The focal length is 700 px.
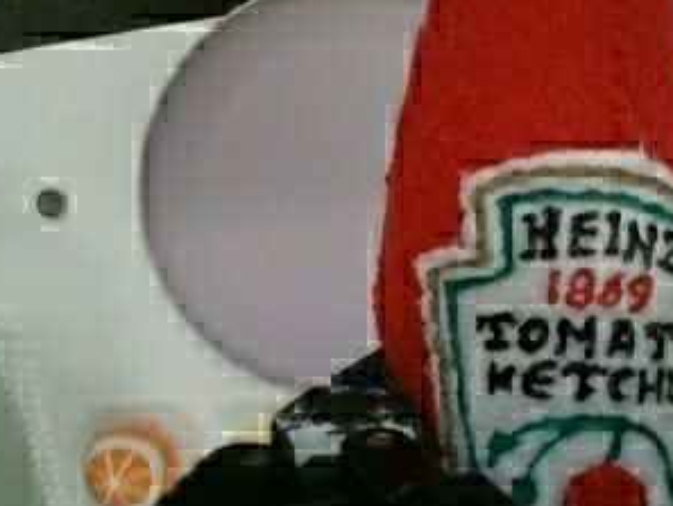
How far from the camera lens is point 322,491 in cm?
10.6

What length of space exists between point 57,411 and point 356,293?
8.60 inches

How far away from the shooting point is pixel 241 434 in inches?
18.19

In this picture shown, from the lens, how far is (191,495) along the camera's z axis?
0.316 ft

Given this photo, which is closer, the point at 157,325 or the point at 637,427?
the point at 637,427

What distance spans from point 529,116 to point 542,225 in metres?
0.020

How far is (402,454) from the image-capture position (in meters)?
0.105

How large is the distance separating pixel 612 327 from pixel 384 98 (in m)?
0.302

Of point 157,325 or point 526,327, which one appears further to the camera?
point 157,325

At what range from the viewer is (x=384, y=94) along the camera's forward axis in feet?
1.332

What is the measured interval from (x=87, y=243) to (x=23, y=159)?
6.6cm

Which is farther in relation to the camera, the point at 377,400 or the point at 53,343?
the point at 53,343

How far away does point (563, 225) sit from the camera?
125 mm

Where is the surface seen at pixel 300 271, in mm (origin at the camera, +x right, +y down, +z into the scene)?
(-22, 11, 424)

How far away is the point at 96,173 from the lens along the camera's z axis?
1.497 feet

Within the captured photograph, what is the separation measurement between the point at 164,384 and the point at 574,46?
39.3 centimetres

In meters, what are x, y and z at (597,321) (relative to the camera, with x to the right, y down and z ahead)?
(0.047, 0.012, 0.125)

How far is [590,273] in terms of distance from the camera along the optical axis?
12.4 centimetres

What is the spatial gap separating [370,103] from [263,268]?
0.384 feet

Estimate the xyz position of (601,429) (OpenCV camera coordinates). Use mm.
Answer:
(48, 32, 125)

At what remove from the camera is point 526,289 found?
0.127 meters
